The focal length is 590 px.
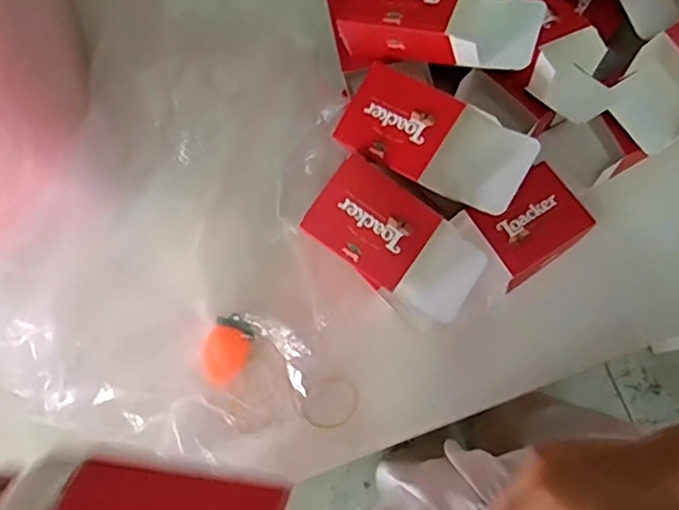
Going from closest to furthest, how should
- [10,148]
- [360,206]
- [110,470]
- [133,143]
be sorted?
[110,470]
[10,148]
[360,206]
[133,143]

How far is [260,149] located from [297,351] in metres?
0.208

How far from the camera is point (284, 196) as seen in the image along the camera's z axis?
0.591 meters

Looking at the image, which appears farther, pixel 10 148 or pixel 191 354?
pixel 191 354

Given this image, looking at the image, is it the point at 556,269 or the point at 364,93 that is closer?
the point at 364,93

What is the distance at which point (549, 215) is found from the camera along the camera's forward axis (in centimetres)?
57.2

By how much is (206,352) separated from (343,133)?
24.3 centimetres

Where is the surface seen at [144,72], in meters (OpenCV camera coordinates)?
(-0.181, -0.170, 0.552)

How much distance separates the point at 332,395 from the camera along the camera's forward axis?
1.869ft

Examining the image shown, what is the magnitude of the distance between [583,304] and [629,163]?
147 millimetres

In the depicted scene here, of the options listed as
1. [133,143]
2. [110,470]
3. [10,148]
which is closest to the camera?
[110,470]

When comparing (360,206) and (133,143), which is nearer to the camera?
(360,206)

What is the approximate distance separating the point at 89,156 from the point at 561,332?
1.590ft

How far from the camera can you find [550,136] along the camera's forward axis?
646 millimetres

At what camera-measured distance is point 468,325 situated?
1.943 feet

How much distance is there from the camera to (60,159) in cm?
47.9

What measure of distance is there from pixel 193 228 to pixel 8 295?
17.1 centimetres

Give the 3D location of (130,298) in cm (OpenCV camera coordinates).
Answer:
(-19.8, 4.1, 56.3)

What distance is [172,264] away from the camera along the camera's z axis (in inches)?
22.86

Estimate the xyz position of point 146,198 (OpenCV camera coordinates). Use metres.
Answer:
(-0.186, -0.054, 0.572)

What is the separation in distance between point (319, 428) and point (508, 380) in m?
0.190

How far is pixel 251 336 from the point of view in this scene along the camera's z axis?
0.576 metres

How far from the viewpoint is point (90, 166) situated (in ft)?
1.807
